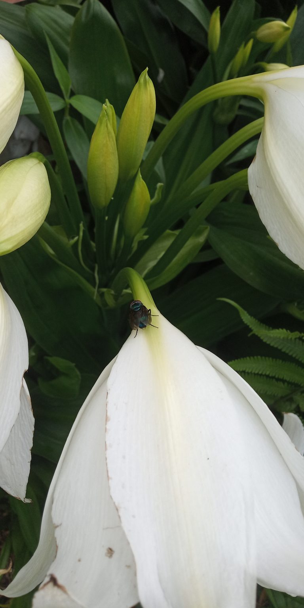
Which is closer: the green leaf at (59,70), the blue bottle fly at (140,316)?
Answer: the blue bottle fly
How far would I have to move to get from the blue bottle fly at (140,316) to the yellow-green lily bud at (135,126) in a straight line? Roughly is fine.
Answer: approximately 7 cm
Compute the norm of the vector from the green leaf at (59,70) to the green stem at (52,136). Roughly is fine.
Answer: approximately 7 cm
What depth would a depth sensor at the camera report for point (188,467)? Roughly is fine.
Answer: approximately 19 cm
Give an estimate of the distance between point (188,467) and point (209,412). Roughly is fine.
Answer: approximately 2 cm
